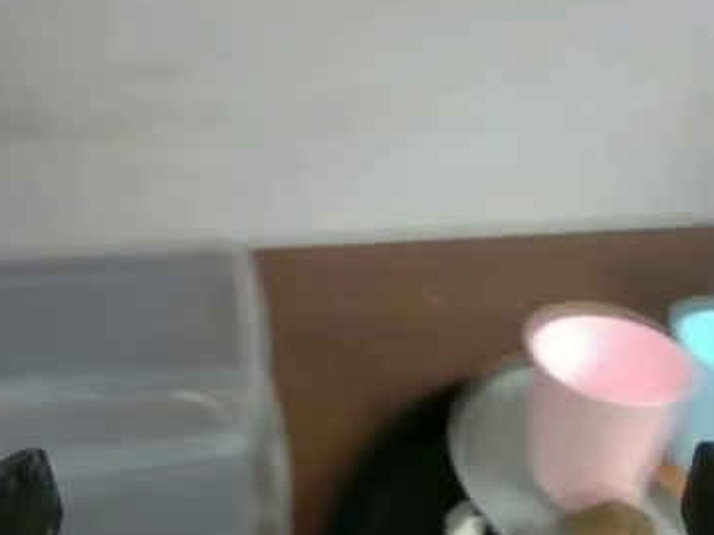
As seen in the photo, which lies farther from the camera: point <108, 464> or point <50, 0>?
Answer: Point <50, 0>
